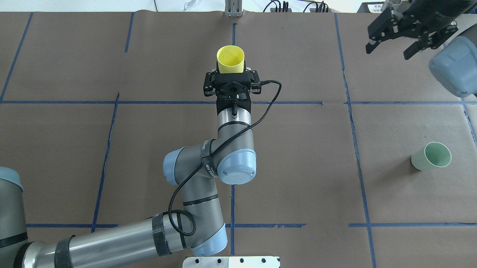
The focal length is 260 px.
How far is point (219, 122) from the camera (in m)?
0.561
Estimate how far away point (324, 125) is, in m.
0.867
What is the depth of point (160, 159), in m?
0.827
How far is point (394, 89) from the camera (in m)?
0.924
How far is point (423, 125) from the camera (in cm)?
86.8
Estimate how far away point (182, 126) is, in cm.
86.4
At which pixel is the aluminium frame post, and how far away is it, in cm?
(233, 8), 99.3 cm
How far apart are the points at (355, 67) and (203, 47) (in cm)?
56.5
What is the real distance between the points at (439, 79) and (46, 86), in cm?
110.9
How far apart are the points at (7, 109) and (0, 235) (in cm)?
62.4
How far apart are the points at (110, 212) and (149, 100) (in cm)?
37.7
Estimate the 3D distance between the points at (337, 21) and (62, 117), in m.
1.063
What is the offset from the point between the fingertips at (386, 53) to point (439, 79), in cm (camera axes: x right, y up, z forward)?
-2.2, -9.5, -18.1
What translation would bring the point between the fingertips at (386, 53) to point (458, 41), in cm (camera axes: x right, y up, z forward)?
-2.3, -5.1, -21.5
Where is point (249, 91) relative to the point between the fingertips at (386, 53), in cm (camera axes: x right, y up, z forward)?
-29.5, -7.4, 6.4
